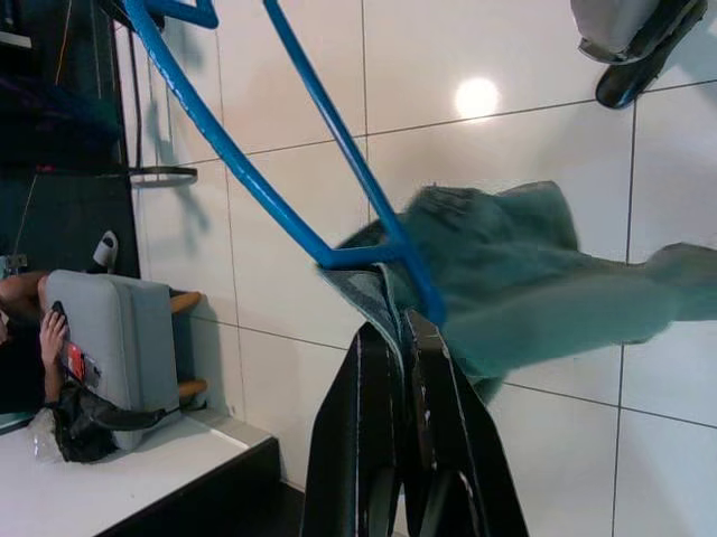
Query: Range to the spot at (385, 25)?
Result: 102.3 cm.
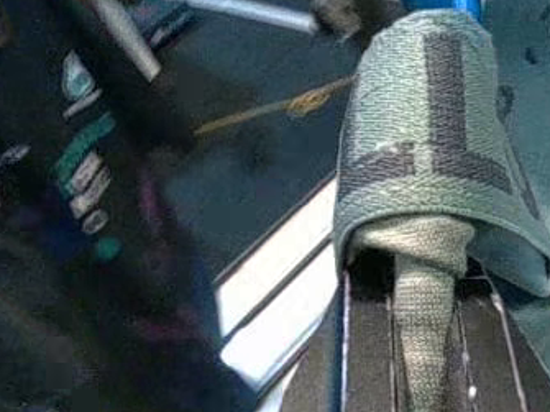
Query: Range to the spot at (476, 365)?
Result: 7.4 cm.
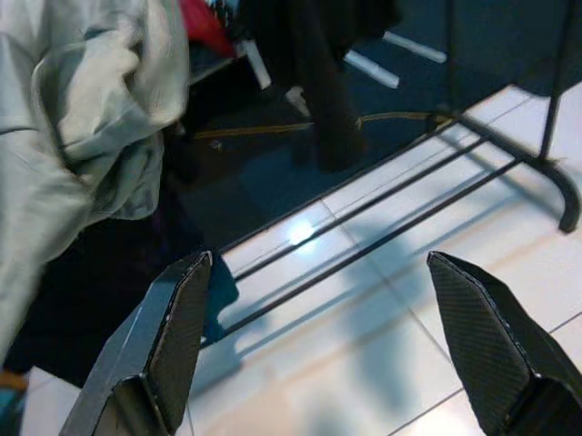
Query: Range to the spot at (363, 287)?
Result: 89.5 cm.
